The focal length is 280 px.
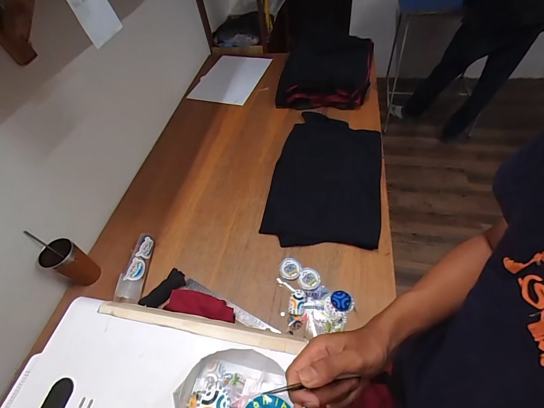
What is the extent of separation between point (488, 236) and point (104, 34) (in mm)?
704

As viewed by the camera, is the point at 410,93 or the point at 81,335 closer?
the point at 81,335

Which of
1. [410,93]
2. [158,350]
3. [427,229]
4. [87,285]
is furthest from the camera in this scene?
[410,93]

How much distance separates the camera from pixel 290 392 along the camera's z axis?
0.932ft

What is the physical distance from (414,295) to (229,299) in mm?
488

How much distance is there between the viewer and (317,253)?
31.98 inches

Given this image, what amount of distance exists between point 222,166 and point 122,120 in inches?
24.52

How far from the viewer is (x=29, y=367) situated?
0.536 metres

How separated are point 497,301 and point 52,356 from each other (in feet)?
2.358

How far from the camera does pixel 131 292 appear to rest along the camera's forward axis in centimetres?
75.3

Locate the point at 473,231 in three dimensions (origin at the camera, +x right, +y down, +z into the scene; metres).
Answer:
(1.183, 0.161, 1.676)

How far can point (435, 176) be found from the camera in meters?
1.944

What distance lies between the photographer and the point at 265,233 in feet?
2.822

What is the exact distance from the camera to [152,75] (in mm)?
1335

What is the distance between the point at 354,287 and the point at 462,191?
155.4 cm

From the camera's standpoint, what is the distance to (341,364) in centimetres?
29.1

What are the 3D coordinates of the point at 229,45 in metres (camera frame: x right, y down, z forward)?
(-0.230, -0.862, 1.549)

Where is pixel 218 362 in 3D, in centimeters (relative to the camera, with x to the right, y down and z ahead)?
(-9.5, 28.2, 50.7)

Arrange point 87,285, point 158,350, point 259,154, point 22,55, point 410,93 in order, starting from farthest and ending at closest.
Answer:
point 410,93, point 259,154, point 87,285, point 22,55, point 158,350

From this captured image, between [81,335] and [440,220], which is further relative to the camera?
[440,220]

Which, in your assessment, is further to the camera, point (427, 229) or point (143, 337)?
point (427, 229)

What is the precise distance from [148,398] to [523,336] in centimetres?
54.3

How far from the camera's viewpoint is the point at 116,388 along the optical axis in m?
0.502
